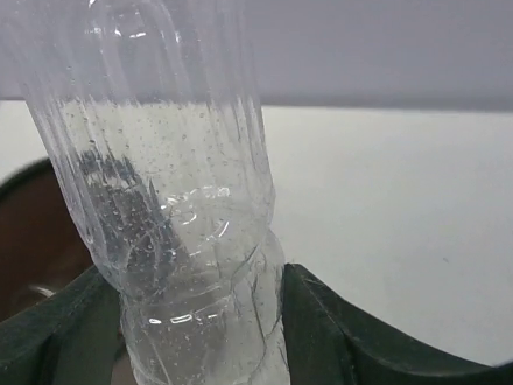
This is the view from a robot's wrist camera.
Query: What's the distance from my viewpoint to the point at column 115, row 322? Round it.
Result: 0.13 m
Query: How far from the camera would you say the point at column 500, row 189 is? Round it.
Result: 0.55 m
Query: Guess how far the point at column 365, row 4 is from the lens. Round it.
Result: 0.52 m
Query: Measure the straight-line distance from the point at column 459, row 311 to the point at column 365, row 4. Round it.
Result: 0.34 m
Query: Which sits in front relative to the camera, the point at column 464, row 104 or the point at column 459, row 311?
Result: the point at column 459, row 311
